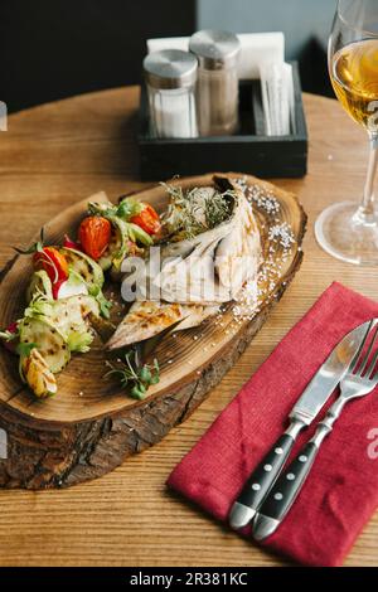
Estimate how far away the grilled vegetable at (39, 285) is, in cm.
81.4
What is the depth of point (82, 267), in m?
0.840
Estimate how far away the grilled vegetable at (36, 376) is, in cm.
75.9
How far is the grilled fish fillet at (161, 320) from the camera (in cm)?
79.8
